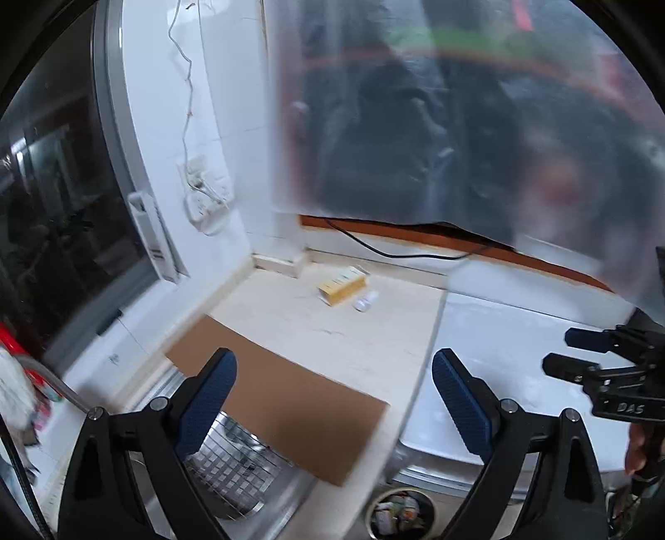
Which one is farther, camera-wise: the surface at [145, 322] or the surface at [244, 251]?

surface at [244, 251]

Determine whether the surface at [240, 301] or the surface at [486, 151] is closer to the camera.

surface at [486, 151]

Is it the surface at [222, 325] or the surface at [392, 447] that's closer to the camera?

surface at [392, 447]

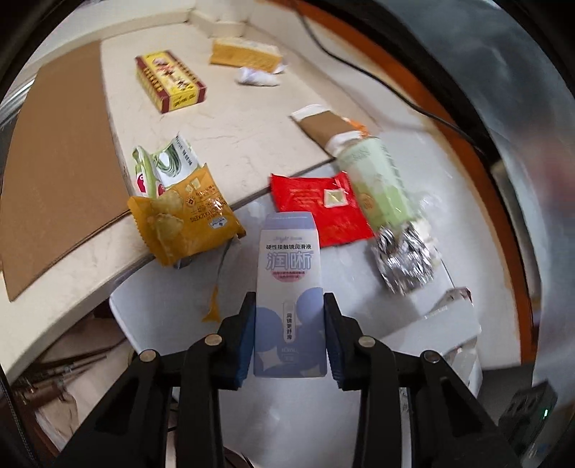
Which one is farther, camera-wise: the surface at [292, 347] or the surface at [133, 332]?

surface at [133, 332]

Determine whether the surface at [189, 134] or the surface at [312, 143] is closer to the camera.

surface at [189, 134]

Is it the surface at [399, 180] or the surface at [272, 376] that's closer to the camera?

surface at [272, 376]

